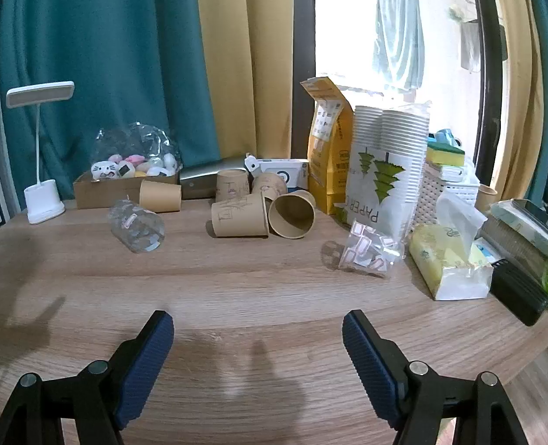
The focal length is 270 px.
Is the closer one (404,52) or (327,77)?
(327,77)

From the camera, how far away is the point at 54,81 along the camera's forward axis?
0.43 meters

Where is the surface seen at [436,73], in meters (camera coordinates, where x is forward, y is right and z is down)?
(1.184, 0.953, -0.882)

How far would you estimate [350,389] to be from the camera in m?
0.18

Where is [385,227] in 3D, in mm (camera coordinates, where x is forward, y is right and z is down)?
(370, 164, 5)

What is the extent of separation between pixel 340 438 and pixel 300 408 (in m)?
0.04

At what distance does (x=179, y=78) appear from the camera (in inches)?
19.02

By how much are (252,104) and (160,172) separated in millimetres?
250

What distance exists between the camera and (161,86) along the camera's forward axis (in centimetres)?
55.6

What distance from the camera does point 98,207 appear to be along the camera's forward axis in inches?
20.35

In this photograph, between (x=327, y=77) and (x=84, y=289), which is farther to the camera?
(x=327, y=77)

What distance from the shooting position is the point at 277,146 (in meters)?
0.60

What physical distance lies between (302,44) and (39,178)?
2.447 ft

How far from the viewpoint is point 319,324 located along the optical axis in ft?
0.84

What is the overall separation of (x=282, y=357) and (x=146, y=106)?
617 mm

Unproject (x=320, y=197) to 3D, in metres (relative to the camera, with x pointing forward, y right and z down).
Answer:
(0.532, 0.094, -0.050)

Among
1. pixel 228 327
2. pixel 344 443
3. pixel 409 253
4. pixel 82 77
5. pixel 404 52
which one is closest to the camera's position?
pixel 344 443

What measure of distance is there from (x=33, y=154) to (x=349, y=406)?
793mm

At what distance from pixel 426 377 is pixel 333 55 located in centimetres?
159.8

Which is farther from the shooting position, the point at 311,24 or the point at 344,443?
the point at 311,24

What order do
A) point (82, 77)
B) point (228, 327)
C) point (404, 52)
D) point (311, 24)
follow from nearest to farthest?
1. point (228, 327)
2. point (82, 77)
3. point (311, 24)
4. point (404, 52)

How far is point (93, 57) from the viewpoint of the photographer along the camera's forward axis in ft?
1.44

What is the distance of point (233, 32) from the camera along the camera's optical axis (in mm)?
440
